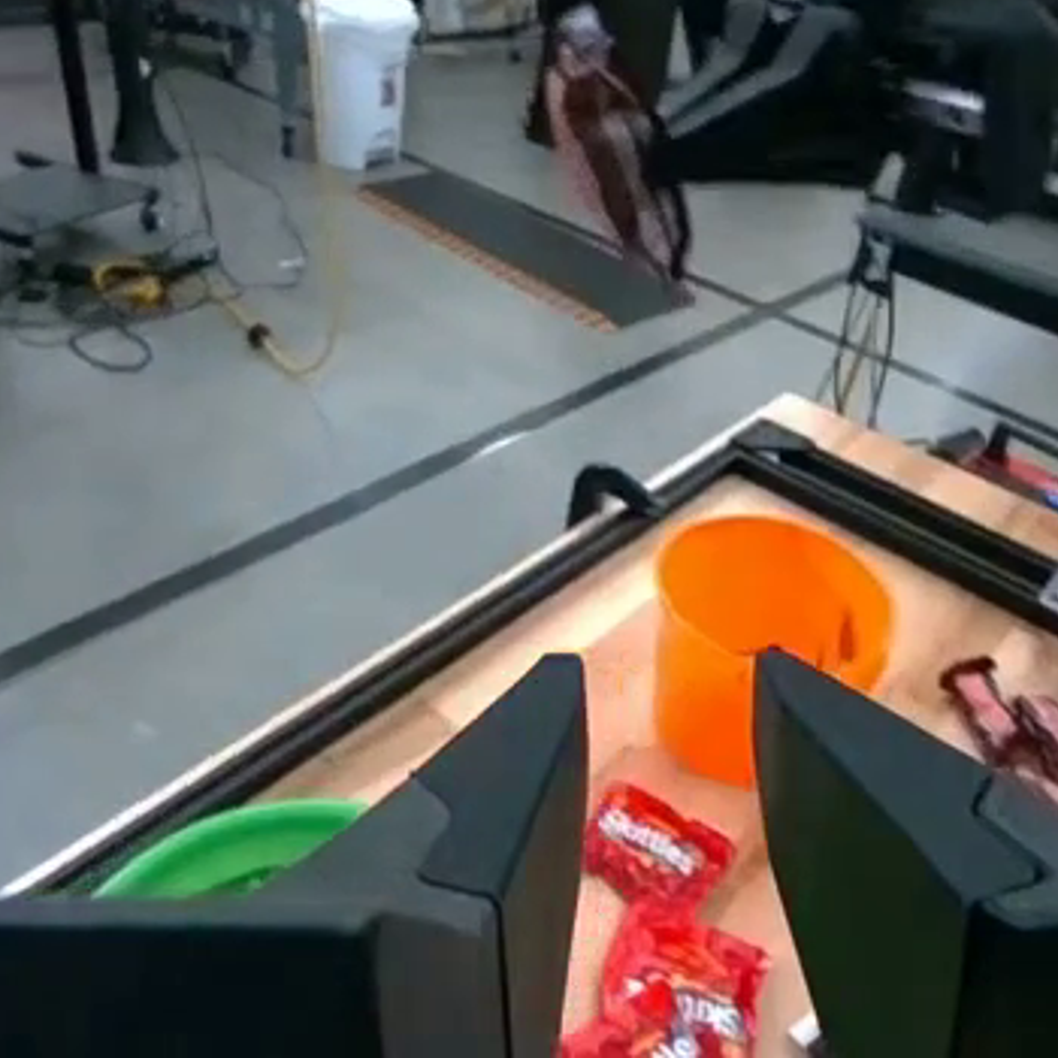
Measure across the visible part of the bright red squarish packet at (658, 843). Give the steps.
Real span ≈ 5.8 cm
Endpoints: (629, 900), (675, 811)
Span in pixels = √((675 - 629)² + (900 - 811)²) = 100 px
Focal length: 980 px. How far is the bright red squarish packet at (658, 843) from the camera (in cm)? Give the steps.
Depth = focal length · real span / span in pixels = 980 · 5.8 / 100 = 56.8 cm
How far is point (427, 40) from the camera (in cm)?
549.0
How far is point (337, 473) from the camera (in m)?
2.337
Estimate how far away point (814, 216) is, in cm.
430.5
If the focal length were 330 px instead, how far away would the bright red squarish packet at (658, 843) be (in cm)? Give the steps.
Depth = focal length · real span / span in pixels = 330 · 5.8 / 100 = 19.1 cm
